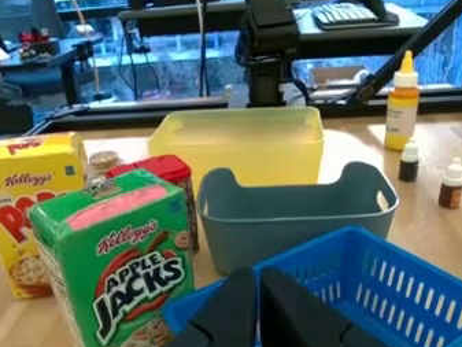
- from the fingertips, is the red box located at column 167, row 165 under 0.4 metres away
(Y/N)
- Y
- So is the blue basket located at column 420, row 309 left of the fingers, or right of them?
- right
- The green box located at column 113, row 236: left or right of the hand?
- left
